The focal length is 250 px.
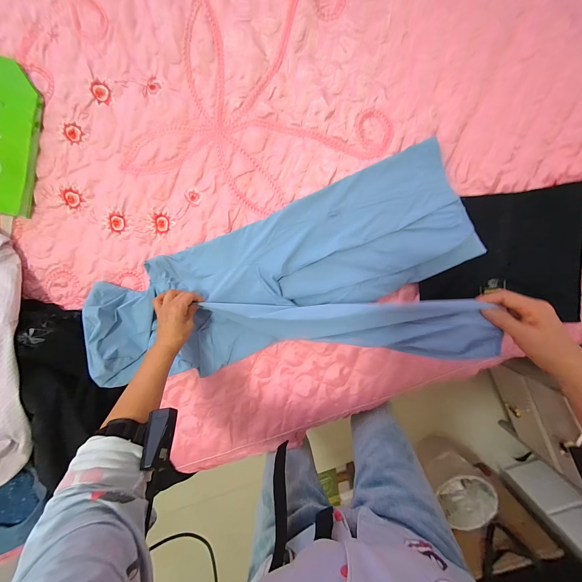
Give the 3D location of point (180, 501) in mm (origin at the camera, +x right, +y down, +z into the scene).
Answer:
(-352, 671, 785)

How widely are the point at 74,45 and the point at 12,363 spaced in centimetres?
67.8

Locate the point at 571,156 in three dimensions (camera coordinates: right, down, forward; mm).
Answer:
(545, -262, 479)

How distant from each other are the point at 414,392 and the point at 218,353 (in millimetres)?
1249

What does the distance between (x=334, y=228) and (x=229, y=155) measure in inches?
10.69

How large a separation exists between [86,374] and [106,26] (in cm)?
74.5

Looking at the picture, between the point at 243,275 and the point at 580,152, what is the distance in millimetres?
702

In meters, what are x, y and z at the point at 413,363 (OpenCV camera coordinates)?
(0.267, 0.158, 0.537)

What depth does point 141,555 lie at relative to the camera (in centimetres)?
25.6

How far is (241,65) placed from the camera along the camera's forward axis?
50.7 centimetres

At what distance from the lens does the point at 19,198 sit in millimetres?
566

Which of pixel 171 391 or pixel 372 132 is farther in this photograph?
pixel 171 391

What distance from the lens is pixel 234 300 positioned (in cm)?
52.6

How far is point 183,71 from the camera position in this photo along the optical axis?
518mm

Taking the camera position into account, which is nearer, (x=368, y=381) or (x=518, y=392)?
(x=368, y=381)

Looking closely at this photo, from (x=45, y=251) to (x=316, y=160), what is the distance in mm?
657

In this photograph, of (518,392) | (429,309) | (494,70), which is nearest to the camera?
(429,309)

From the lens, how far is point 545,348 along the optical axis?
298 millimetres

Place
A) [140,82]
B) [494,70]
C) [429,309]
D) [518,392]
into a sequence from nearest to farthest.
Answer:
[429,309] → [494,70] → [140,82] → [518,392]

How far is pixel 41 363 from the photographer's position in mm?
515

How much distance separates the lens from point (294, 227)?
20.14 inches

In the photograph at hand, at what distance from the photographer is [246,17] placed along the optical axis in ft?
1.617

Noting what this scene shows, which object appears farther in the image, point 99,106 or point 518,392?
point 518,392
